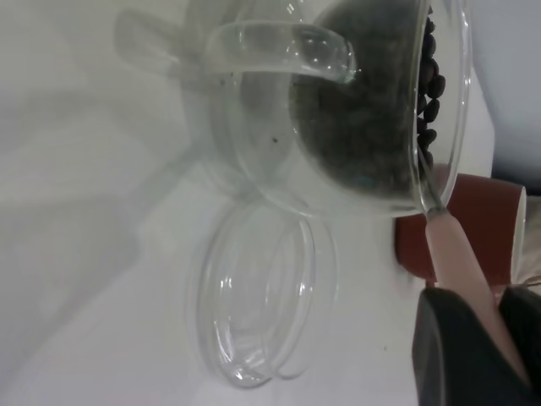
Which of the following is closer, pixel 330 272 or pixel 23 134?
pixel 23 134

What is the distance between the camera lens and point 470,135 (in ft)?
2.220

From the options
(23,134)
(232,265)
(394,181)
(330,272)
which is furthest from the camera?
(330,272)

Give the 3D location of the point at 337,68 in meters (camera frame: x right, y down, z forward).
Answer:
(0.019, -0.043, 0.159)

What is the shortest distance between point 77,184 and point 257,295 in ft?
0.376

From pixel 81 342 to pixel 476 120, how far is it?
0.663 meters

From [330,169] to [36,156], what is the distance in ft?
0.309

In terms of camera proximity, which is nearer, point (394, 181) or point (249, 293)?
point (394, 181)

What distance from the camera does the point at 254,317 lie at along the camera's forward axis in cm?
24.3

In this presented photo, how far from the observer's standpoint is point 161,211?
0.182 meters

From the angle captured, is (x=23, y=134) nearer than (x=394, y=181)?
Yes

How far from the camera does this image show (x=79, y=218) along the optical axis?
0.153 meters

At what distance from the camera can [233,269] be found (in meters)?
0.224

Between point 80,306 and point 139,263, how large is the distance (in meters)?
0.025

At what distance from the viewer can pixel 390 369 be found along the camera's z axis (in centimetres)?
44.0

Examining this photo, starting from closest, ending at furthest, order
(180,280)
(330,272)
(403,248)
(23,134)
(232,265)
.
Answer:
(23,134)
(180,280)
(232,265)
(330,272)
(403,248)

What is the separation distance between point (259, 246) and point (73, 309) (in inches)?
3.98

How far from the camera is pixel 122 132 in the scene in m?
0.164

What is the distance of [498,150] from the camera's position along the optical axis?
3.146 feet

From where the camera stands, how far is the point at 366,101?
0.164 meters

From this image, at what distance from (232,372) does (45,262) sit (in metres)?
0.114

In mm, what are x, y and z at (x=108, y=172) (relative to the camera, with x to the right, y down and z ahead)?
(-52, -11, 161)

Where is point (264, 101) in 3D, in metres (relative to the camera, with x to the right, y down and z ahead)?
(-0.005, -0.042, 0.203)
